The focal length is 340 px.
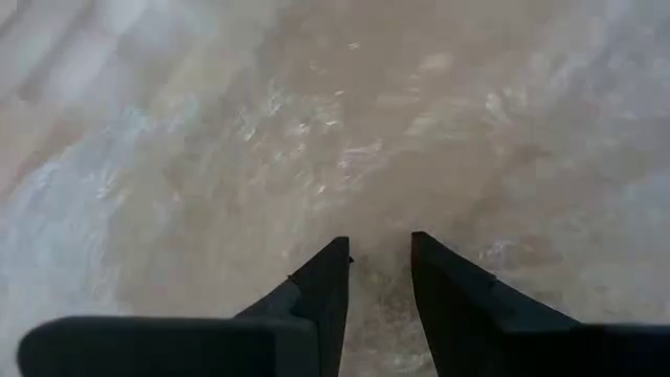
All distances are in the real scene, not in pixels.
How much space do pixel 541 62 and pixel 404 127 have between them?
1.82 inches

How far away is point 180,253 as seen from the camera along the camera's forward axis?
0.124m

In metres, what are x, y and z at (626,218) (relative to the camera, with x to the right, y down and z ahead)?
(0.080, 0.007, 0.093)

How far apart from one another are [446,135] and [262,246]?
0.072 metres

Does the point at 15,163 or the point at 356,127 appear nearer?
the point at 356,127

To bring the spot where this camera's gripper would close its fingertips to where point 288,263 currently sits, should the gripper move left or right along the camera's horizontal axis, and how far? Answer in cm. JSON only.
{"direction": "left", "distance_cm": 2.7}

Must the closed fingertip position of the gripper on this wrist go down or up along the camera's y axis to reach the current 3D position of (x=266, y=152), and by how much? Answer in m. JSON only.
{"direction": "up", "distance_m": 0.033}

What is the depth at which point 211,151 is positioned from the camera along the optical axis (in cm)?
12.9

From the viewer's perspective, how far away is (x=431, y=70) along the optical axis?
113 mm

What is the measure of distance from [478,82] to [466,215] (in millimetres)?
43

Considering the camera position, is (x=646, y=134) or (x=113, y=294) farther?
(x=113, y=294)

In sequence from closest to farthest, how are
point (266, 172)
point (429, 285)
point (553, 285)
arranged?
point (429, 285)
point (553, 285)
point (266, 172)

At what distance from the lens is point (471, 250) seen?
10.2 centimetres

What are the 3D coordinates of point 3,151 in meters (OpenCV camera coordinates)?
(-0.152, -0.018, 0.153)

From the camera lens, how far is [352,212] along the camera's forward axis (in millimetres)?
114

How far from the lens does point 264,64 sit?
0.421 feet

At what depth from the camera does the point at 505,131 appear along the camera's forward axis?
0.104 m

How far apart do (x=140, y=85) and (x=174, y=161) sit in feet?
0.127

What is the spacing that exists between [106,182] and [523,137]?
15.5cm

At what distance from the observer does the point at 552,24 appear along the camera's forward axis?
0.106 metres

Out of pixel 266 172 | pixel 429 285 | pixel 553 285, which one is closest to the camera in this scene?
pixel 429 285

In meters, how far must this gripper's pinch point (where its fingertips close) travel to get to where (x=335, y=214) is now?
0.017

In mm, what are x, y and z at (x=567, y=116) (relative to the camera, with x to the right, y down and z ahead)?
(69, -22, 100)

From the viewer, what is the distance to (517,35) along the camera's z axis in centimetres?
10.8

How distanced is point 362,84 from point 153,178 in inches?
3.48

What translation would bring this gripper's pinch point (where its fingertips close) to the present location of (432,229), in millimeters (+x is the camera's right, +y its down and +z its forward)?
(20, -7, -4)

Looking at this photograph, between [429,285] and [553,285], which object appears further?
[553,285]
